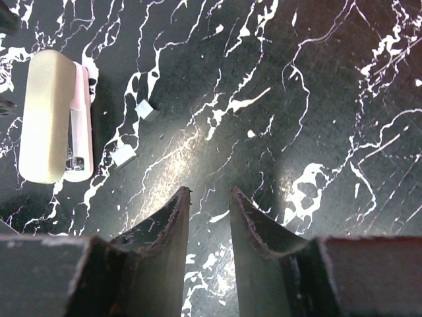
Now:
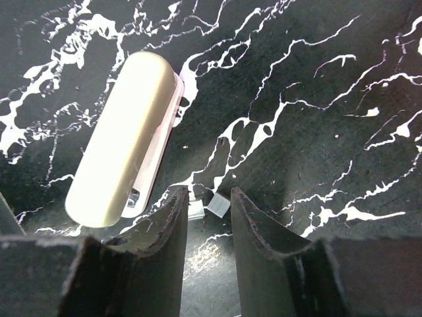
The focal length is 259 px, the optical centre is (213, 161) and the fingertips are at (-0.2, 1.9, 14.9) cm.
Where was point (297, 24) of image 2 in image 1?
out of view
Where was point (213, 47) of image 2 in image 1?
[97, 34]
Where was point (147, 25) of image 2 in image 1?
[47, 39]
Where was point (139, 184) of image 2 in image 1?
[80, 152]
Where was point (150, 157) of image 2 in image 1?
[80, 129]
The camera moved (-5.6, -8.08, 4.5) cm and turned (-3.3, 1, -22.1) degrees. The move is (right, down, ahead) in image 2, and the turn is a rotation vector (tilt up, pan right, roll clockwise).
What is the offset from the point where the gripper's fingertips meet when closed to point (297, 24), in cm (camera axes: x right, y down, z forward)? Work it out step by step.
Same point in image 1: out of view, so can't triangulate
Depth by eye ≈ 16.8 cm
Right of the camera = (x − centre x) × depth ÷ focal length = (297 − 213) × 16.8 ÷ 259 = 5.4 cm
Down from the camera = (y − centre y) × depth ÷ focal length = (24 − 161) × 16.8 ÷ 259 = -8.9 cm
From the fingertips = (right, down, depth) − fingertips = (5.4, -8.9, 16.8) − (-0.2, 1.9, 14.9) = (5.6, -10.8, 1.9) cm
Would the fingertips close on that exact spot? no
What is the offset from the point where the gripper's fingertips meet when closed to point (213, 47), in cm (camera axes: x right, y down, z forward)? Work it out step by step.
Same point in image 1: (97, 34)
Lens distortion: small
Corrected for the turn = (97, 34) rotated by (3.3, -1, 22.1) degrees = (149, -23)
Disparity in y = -23 − 47 = -70 px
Pixels from centre = -23 − 161 = -184 px
Depth = (focal length × move down − pixels from centre × move ahead) ÷ disparity = (259 × (-8.08) − (-184) × 4.5) ÷ (-70) = (-2092.72 − (-828)) ÷ (-70) = -1264.72 ÷ (-70) = 18.1 cm
Right of the camera = (x − centre x) × depth ÷ focal length = (213 − 213) × 18.1 ÷ 259 = 0.0 cm
Down from the camera = (y − centre y) × depth ÷ focal length = (47 − 161) × 18.1 ÷ 259 = -8.0 cm
From the fingertips = (right, down, depth) − fingertips = (0.0, -8.0, 18.1) − (-0.2, 1.9, 14.9) = (0.2, -9.9, 3.2) cm
Would the fingertips close on that exact spot? no
